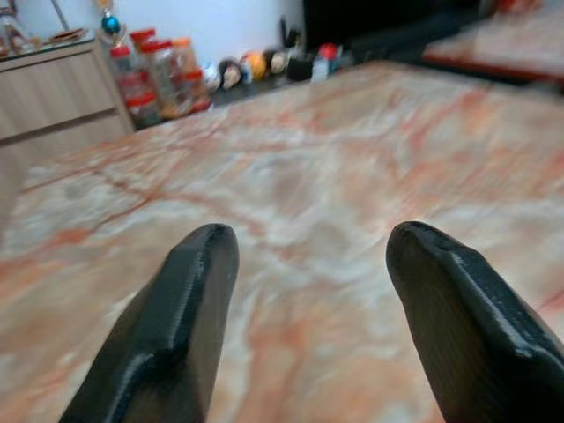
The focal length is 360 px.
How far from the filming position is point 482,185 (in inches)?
16.24

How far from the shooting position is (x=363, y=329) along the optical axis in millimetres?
286

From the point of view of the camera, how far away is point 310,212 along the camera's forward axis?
1.399 feet

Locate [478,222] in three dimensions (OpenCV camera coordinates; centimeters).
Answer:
(19.8, 1.3, 35.9)

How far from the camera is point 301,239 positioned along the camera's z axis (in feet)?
1.280

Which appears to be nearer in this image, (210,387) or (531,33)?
(210,387)

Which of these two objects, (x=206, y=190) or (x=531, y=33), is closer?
(x=206, y=190)

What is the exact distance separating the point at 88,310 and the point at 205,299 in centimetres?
34.9

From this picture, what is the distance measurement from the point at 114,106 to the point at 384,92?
744 millimetres

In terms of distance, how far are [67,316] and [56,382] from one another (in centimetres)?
7.5

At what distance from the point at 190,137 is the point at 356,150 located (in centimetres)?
36.0

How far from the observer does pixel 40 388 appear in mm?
290

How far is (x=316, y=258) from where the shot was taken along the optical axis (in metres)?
0.362

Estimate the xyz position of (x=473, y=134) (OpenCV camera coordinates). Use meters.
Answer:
(0.282, -0.110, 0.525)

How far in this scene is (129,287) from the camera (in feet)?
1.222

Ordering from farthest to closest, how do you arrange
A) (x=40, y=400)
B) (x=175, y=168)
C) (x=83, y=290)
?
(x=175, y=168)
(x=83, y=290)
(x=40, y=400)

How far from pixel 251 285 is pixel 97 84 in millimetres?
890

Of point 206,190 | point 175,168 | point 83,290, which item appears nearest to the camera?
point 83,290

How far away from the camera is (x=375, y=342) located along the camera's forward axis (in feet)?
0.902

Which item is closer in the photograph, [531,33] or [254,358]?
[254,358]

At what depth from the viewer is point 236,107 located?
2.797 ft

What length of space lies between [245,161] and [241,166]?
0.017 metres

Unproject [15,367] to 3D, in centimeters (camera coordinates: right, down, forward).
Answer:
(-23.3, 13.8, 31.2)
